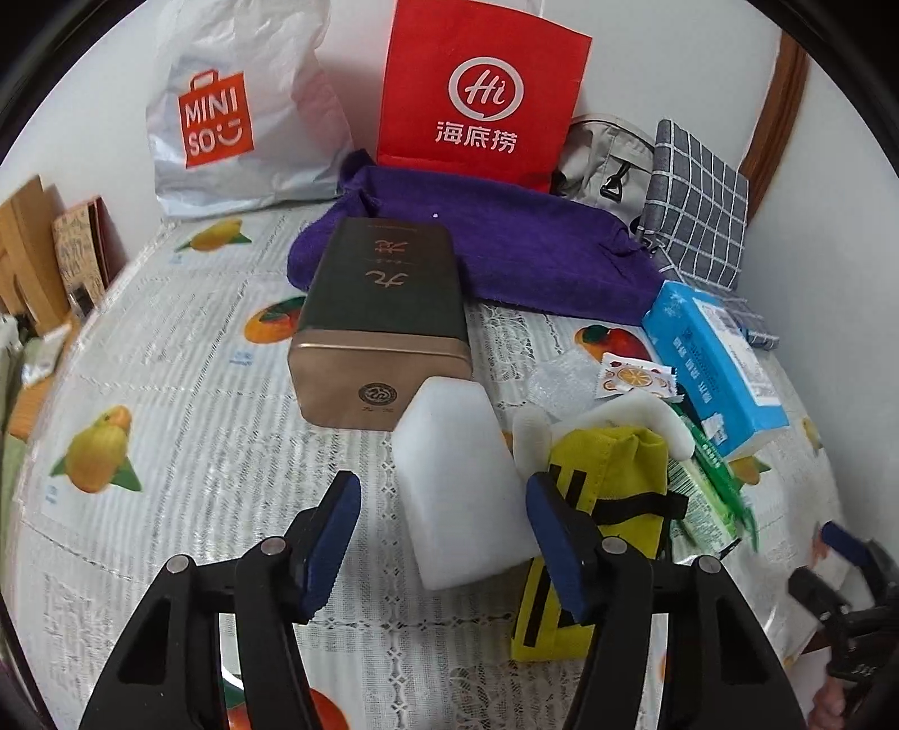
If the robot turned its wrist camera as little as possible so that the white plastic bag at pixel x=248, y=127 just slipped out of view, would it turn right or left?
right
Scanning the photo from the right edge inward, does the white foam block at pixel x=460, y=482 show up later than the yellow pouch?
yes
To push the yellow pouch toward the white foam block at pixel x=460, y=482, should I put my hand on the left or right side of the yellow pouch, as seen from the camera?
right
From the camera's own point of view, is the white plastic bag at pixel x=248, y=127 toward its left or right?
left
